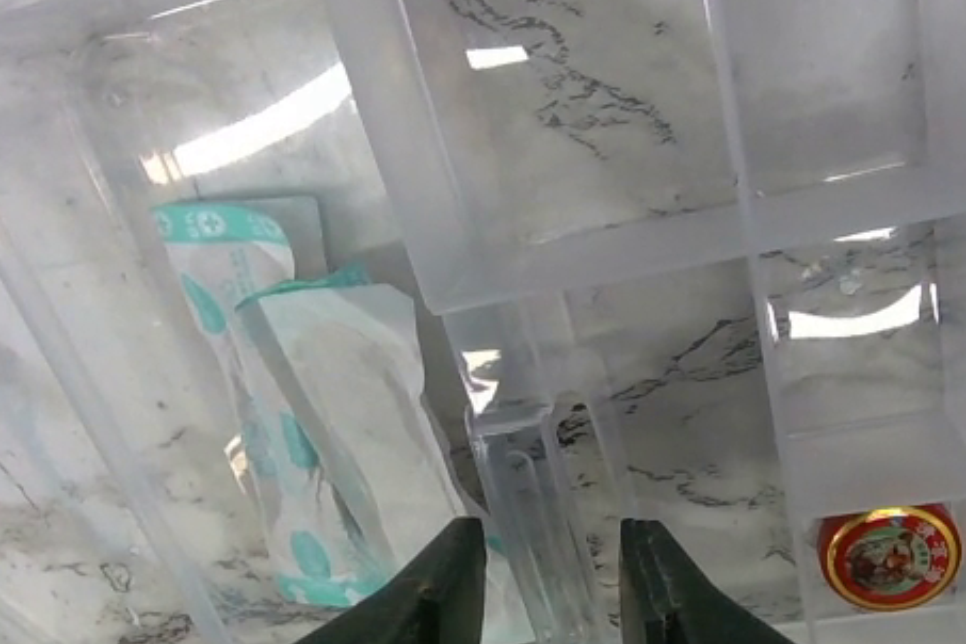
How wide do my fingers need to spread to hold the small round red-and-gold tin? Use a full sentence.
The real-world width of the small round red-and-gold tin is close to 25 millimeters.

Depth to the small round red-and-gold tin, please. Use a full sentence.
The depth at the small round red-and-gold tin is 154 millimeters.

